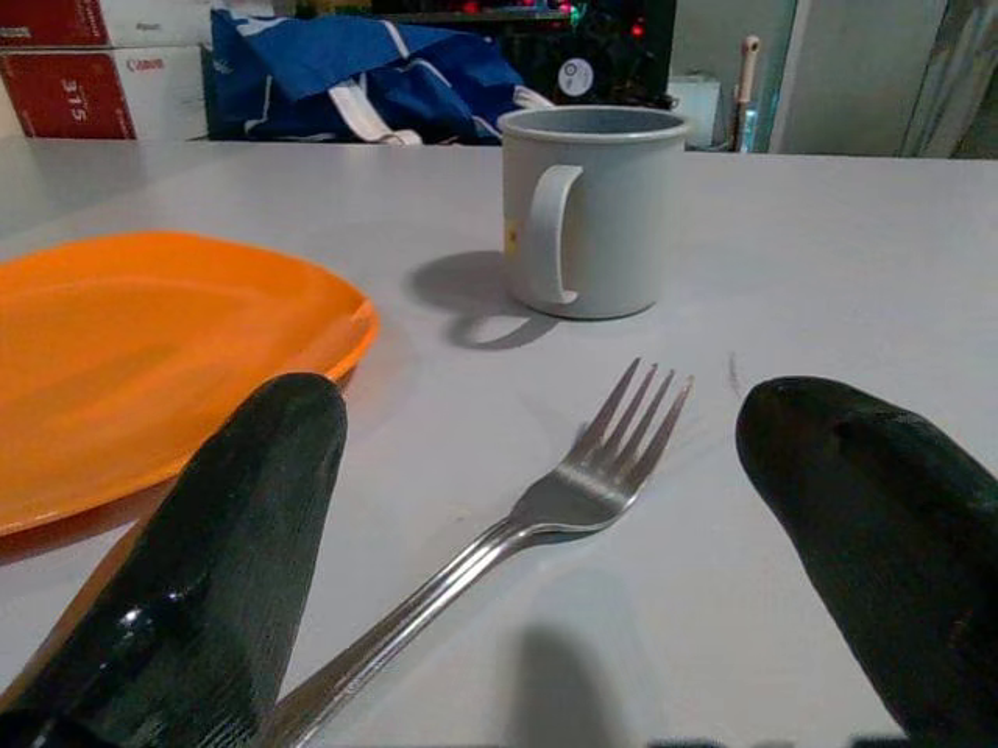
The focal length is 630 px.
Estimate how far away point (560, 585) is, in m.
0.150
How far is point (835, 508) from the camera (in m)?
0.080
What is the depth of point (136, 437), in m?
0.195
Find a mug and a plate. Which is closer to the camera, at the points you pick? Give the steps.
Mug: pixel (590, 186), depth ~ 23.6 cm
Plate: pixel (136, 335), depth ~ 25.9 cm
Comparison: 23.6 < 25.9
Answer: mug
